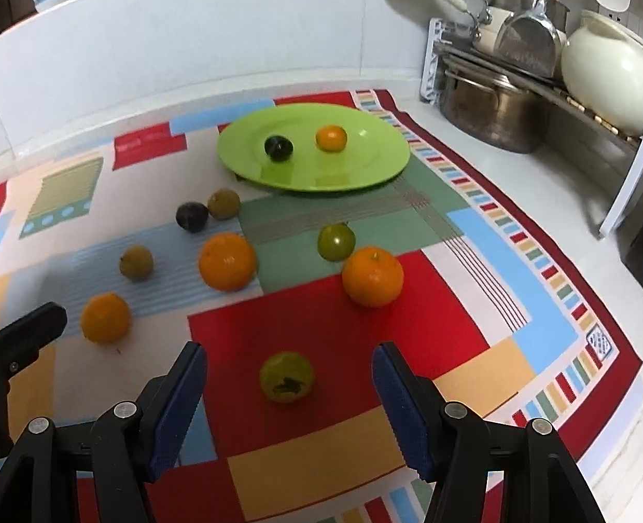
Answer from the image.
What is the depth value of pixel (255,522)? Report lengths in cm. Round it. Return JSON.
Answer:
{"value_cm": 12}
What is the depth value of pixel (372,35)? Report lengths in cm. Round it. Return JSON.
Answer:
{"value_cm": 43}
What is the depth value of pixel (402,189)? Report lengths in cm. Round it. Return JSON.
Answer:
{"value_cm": 32}
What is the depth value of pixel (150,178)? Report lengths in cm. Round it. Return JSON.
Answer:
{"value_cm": 32}
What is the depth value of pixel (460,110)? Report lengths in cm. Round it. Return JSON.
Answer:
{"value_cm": 43}
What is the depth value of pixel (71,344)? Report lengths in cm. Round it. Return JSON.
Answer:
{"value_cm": 18}
